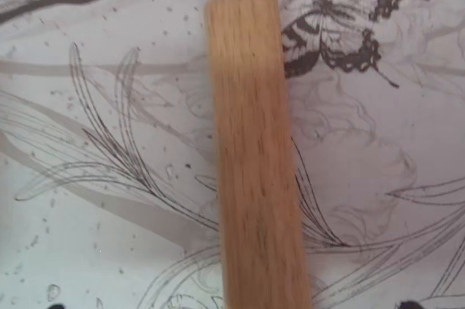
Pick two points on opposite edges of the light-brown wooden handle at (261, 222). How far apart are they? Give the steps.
Physical size ≈ 3.3 cm
Edges: (219, 227), (300, 219)
Apparent size = √((300 - 219)² + (227 - 219)²) = 81 px
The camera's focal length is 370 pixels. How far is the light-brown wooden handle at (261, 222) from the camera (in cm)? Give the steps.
Distance from the camera = focal length × physical size / apparent size = 370 × 3.3 / 81 = 15.1 cm
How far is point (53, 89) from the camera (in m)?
0.179
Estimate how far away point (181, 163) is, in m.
0.173
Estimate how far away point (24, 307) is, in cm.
16.2
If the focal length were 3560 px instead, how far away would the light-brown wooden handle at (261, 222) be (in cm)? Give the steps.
Distance from the camera = focal length × physical size / apparent size = 3560 × 3.3 / 81 = 145.0 cm
